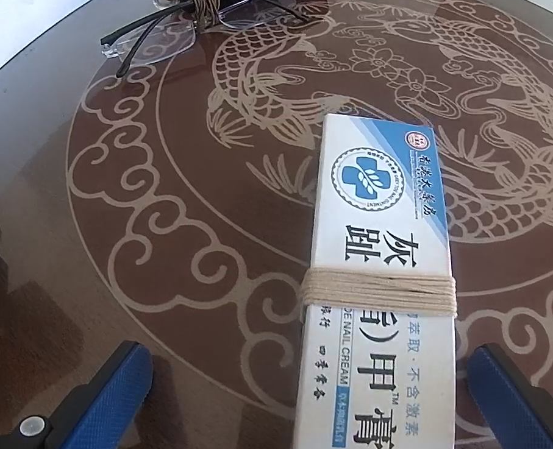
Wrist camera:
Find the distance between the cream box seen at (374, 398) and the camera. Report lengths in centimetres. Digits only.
8.0
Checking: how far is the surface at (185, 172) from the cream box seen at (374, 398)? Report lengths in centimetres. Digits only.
11.5
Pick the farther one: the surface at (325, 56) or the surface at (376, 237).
surface at (325, 56)
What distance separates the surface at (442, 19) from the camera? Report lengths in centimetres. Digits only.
21.8
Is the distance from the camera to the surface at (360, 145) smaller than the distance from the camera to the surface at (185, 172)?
Yes.
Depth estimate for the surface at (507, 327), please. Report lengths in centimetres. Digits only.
10.7
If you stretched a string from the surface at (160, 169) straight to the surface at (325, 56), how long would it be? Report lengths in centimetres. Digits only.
10.9
